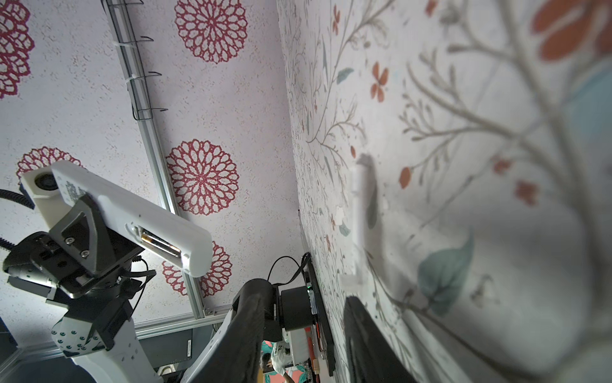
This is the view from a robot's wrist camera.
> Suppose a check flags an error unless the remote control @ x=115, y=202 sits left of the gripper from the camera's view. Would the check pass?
Yes
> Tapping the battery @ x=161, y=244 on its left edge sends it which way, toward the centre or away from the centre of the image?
Toward the centre
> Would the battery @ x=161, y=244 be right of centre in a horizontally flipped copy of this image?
Yes
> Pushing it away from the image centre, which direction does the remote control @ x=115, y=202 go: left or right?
Left
